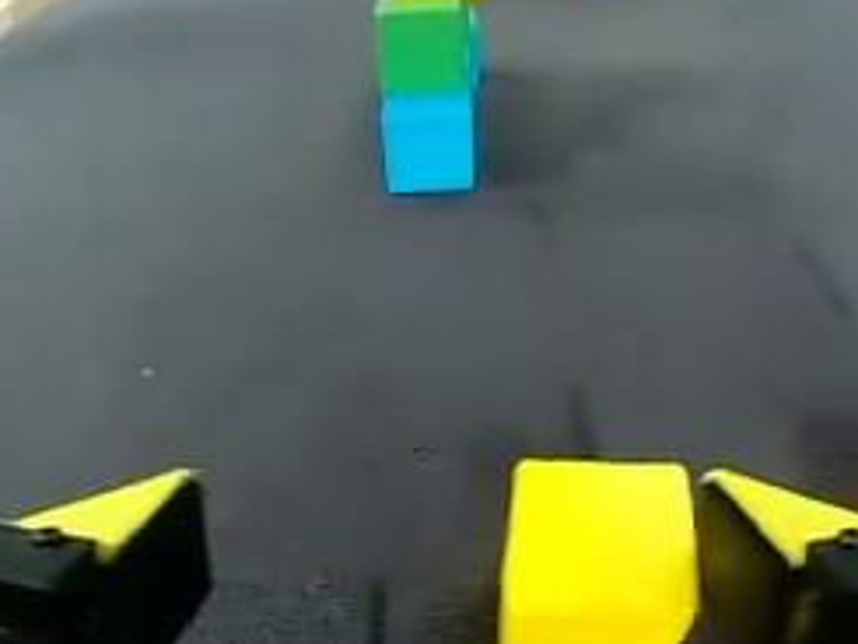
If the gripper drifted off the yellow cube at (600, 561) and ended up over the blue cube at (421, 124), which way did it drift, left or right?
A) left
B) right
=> A) left
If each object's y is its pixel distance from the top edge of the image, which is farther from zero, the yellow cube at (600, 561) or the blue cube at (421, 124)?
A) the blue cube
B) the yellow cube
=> B) the yellow cube
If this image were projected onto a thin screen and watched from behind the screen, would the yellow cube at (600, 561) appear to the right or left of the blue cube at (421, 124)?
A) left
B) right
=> A) left
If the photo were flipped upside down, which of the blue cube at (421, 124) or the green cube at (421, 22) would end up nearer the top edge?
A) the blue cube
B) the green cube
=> A) the blue cube
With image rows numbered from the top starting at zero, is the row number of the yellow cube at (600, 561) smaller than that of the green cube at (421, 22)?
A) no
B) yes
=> A) no
